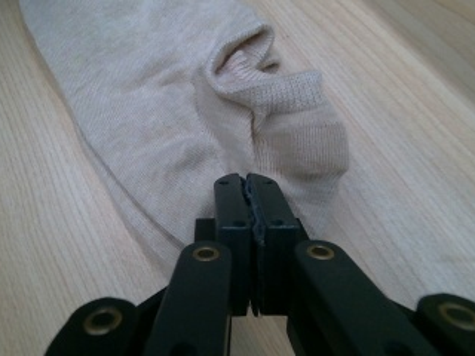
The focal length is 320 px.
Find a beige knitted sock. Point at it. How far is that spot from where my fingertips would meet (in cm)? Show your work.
Where the fingertips would meet: pixel (240, 196), depth ≈ 11.2 cm
Beige knitted sock: pixel (190, 114), depth ≈ 11.8 cm
Forward = object depth - fingertip depth = 11.8 - 11.2 = 0.6 cm
Right of the fingertips ≈ -1.8 cm
Down from the fingertips ≈ -2.9 cm
Distance = sqrt(forward^2 + right^2 + down^2) = sqrt(0.6^2 + (-1.8)^2 + (-2.9)^2) = 3.5 cm
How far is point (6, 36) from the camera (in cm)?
15.9
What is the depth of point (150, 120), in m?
0.124
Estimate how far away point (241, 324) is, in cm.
10.6
